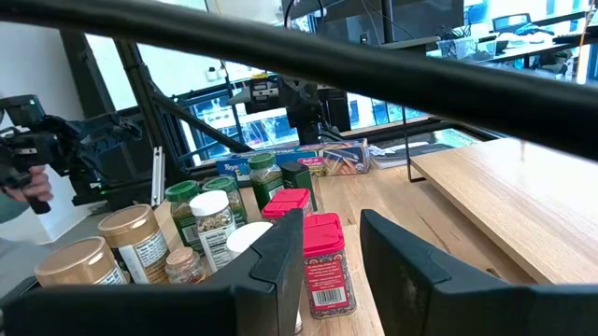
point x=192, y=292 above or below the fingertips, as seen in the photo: below
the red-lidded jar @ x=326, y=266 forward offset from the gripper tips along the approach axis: 130 millimetres
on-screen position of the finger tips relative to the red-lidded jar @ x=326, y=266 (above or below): above
